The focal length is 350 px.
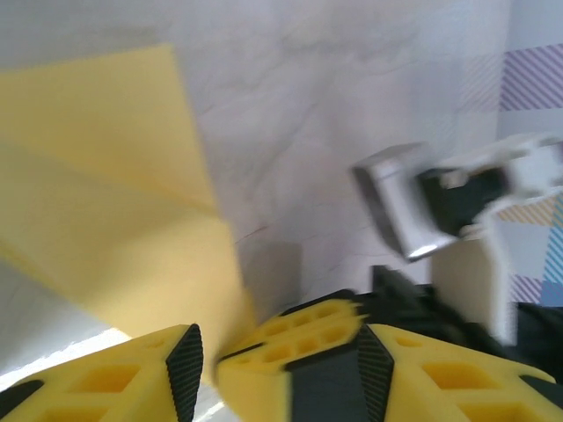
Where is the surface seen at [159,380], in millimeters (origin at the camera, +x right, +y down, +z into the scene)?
(-22, 31, 64)

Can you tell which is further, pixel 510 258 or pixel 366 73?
pixel 510 258

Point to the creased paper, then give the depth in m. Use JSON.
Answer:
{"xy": [106, 194], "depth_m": 0.105}

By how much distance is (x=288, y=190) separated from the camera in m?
0.168

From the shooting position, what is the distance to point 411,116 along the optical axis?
0.868ft

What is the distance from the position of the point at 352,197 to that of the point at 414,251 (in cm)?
9.0

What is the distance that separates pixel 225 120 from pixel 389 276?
10.9 cm

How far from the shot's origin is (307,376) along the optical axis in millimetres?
120

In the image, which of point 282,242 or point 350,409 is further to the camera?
point 282,242

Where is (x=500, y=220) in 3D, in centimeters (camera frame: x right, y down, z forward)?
(35.2, 1.3, 53.9)

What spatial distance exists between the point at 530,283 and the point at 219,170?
0.586 metres

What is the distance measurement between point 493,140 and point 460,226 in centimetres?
46.3

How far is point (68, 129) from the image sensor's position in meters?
0.094

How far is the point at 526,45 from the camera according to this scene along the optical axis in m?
0.481

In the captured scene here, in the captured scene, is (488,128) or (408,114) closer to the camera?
(408,114)

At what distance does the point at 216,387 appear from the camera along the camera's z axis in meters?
0.148

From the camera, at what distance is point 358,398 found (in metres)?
0.121

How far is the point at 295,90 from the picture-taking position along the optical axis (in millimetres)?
162
